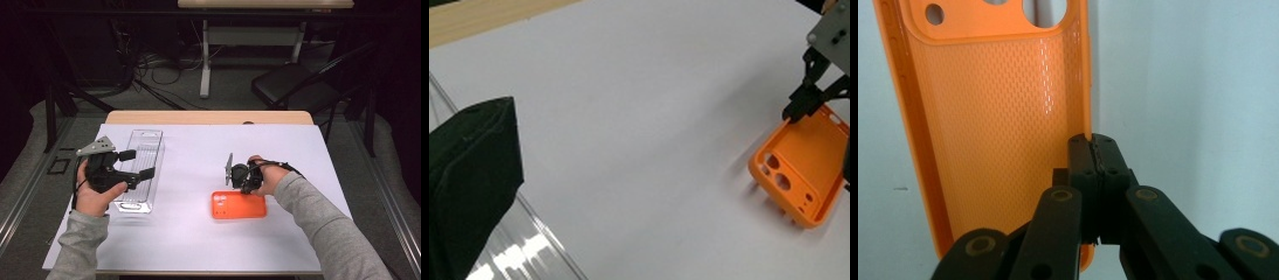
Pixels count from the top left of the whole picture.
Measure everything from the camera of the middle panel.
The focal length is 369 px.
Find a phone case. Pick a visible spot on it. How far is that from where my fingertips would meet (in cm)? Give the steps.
Where the fingertips would meet: pixel (693, 134), depth ≈ 11.2 cm
Phone case: pixel (801, 174), depth ≈ 34.0 cm
Ahead = object depth − fingertip depth = 34.0 − 11.2 = 22.8 cm
Right of the fingertips ≈ 12.3 cm
Down from the fingertips ≈ 5.0 cm
Straight-line distance = √(ahead² + right² + down²) = √(22.8² + 12.3² + 5.0²) = 26.4 cm
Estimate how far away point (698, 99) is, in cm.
39.0
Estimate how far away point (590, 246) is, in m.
0.257
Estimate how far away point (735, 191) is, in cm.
31.7
